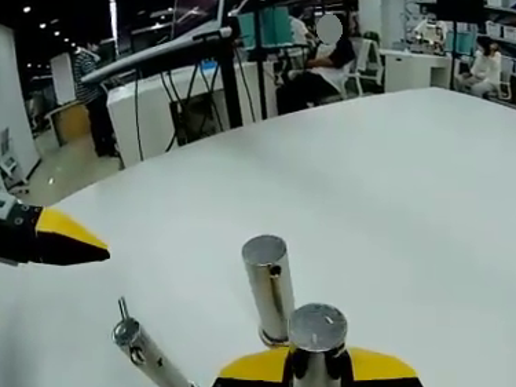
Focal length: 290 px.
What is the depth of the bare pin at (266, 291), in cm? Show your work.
Physical size ~ 1.8 cm
Endpoints: (253, 294), (291, 286)
Size in the image = sqrt((291 - 253)**2 + (294 - 286)**2) = 39 px
Distance from the camera = focal length * physical size / size in the image = 290 * 1.8 / 39 = 13.4 cm
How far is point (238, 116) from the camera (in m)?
0.69
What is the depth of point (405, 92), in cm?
71.9
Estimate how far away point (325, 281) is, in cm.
19.2
